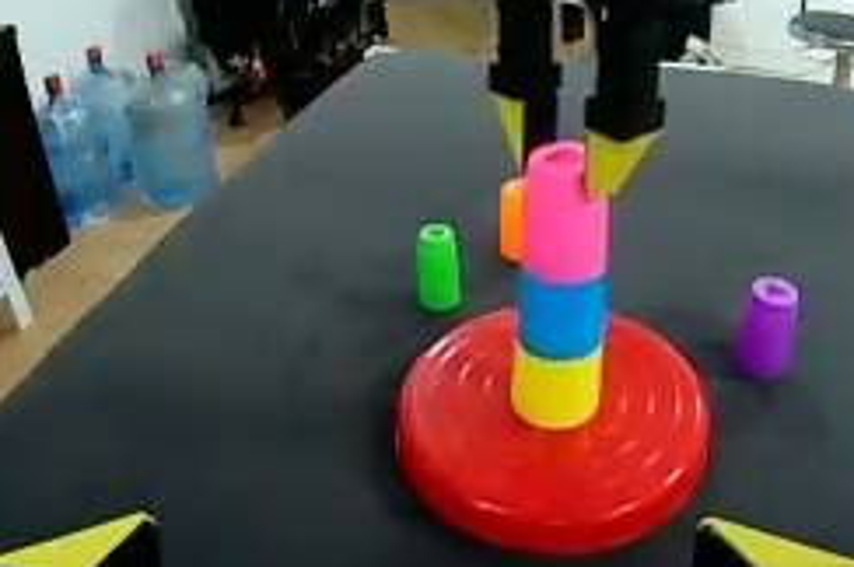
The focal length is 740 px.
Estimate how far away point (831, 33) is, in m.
1.65
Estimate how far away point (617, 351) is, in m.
0.42
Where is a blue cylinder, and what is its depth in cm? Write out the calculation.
Position in the image: (565, 316)
Endpoints: (519, 316), (607, 316)
Size in the image = 607 - 519 = 88 px
Actual size ~ 4.2 cm
Depth = focal length * actual size / size in the image = 740 * 4.2 / 88 = 35.3 cm
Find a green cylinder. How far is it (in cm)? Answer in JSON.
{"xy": [439, 243], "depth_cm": 48.1}
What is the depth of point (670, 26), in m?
0.25
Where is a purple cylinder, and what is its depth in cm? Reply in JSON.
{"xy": [775, 306], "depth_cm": 39.5}
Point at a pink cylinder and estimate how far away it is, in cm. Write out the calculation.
Position in the image: (565, 225)
Endpoints: (565, 145), (565, 285)
Size in the image = 285 - 145 = 140 px
Actual size ~ 6.2 cm
Depth = focal length * actual size / size in the image = 740 * 6.2 / 140 = 32.8 cm
